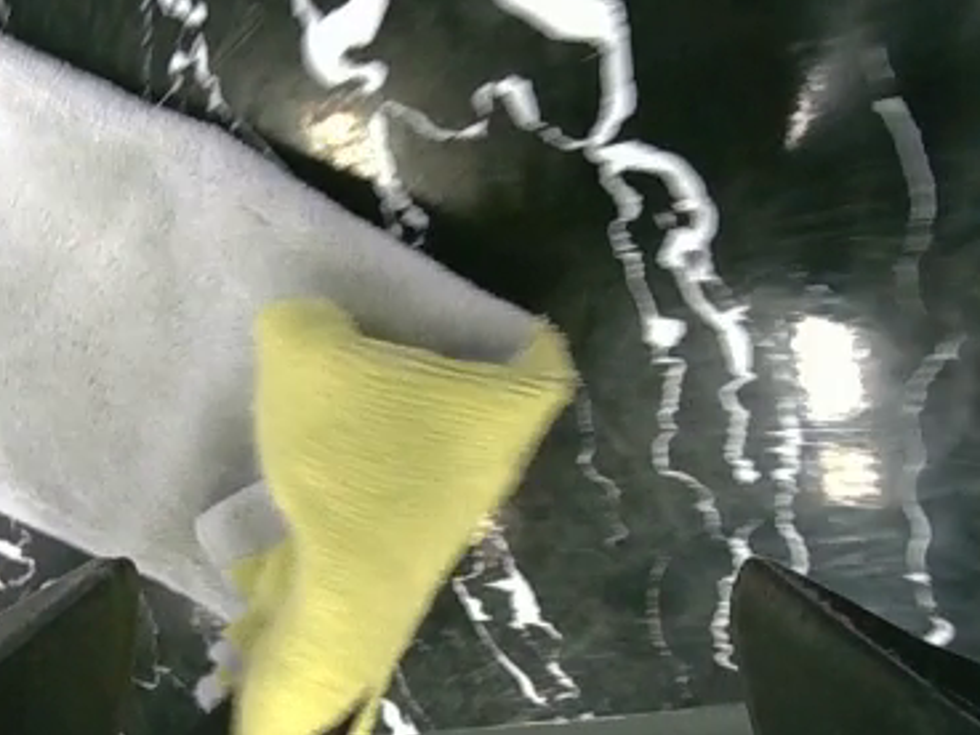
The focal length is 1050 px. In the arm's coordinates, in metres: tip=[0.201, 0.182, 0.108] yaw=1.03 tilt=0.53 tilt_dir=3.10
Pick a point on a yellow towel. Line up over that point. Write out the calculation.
Yellow towel: pixel (390, 443)
Spot straight below the gripper: (510, 449)
Offset right in the picture ≈ -0.022 m
Offset up in the picture ≈ 0.001 m
Picture right, in the arm's axes = (cos(yaw), sin(yaw)) = (cos(1.03), sin(1.03)) = (0.515, 0.857)
Picture up, in the arm's axes = (-sin(yaw), cos(yaw)) = (-0.857, 0.515)
Move = offset right × picture right + offset up × picture up = -0.022 × (0.515, 0.857) + 0.001 × (-0.857, 0.515) = (-0.012, -0.018) m
Goal = tip + move = (0.201, 0.182) + (-0.012, -0.018) = (0.189, 0.164) m
Length of the move = √((-0.012)² + (-0.018)²) = 0.022 m
Lined up to begin with (within 0.02 m)? 0.022 ≥ 0.02, so no
